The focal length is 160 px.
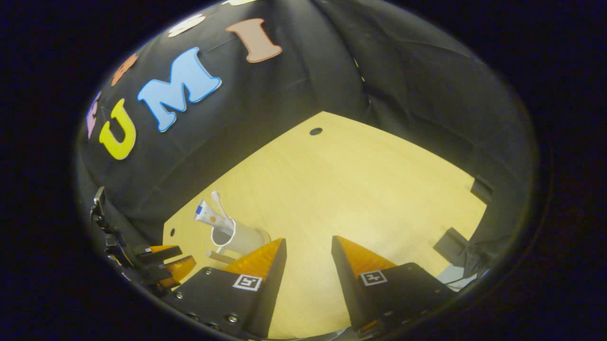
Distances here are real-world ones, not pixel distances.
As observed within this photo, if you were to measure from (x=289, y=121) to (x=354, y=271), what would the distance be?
738 mm

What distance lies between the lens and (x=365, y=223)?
0.919 feet

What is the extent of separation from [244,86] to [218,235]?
61.2 centimetres

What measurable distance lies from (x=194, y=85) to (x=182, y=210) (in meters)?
0.71

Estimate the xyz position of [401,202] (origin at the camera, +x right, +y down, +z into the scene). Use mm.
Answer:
(208, 69, 274)

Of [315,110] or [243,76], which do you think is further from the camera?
[315,110]

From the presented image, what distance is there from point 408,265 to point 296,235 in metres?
0.29

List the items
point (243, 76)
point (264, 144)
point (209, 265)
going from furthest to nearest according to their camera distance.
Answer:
point (264, 144)
point (243, 76)
point (209, 265)

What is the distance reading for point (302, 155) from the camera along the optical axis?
537 mm

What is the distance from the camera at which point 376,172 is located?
358 millimetres

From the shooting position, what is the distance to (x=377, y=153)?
399 millimetres

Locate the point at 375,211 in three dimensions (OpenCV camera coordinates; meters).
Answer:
(0.151, 0.089, 0.289)

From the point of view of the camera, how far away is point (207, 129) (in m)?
0.52

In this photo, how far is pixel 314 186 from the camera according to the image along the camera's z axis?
41.0cm

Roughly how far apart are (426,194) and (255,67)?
764 millimetres

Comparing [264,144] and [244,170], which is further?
[264,144]

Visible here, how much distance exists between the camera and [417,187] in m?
0.28

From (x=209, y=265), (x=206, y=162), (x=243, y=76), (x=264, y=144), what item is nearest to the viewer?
(x=209, y=265)

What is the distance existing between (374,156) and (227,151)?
23.72 inches

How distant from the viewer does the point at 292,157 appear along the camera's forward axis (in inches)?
21.53

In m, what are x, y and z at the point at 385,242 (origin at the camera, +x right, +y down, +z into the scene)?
(0.154, 0.148, 0.233)

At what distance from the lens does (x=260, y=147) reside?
0.71 metres

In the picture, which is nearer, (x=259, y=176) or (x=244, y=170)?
(x=259, y=176)
